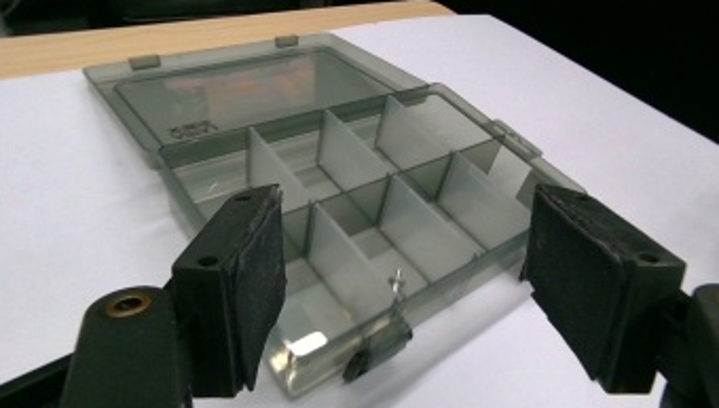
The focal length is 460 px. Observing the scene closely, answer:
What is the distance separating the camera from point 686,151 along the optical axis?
1.354 feet

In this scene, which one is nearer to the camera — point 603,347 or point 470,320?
point 603,347

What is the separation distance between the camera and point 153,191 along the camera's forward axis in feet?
0.85

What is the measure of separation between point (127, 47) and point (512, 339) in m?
0.39

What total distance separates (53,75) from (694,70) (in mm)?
781

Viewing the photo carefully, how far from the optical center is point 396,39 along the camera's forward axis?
46.6 cm

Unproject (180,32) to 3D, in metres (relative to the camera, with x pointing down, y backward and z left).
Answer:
(-0.161, -0.445, 0.168)

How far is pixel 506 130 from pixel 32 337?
27.8 centimetres

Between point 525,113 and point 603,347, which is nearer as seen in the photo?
point 603,347

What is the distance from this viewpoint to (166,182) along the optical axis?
217 millimetres

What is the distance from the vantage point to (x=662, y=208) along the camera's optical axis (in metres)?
0.34

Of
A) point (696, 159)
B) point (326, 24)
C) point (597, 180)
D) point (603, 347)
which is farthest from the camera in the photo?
point (326, 24)

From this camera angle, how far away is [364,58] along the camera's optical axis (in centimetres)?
38.2

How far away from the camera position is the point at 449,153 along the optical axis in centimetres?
26.2

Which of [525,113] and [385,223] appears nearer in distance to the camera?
[385,223]

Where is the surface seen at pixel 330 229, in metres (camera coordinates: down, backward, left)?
(0.012, -0.208, 0.013)

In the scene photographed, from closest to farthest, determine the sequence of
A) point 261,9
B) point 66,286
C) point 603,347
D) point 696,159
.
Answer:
point 603,347 → point 66,286 → point 696,159 → point 261,9

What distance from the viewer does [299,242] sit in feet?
0.76

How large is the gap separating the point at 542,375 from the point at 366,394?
0.288 ft

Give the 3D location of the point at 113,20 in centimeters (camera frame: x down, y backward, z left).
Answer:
(-37.8, -97.6, 50.6)

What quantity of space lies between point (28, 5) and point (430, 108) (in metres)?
2.04

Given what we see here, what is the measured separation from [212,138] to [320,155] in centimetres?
7.3

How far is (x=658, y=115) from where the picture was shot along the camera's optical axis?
1.503 feet
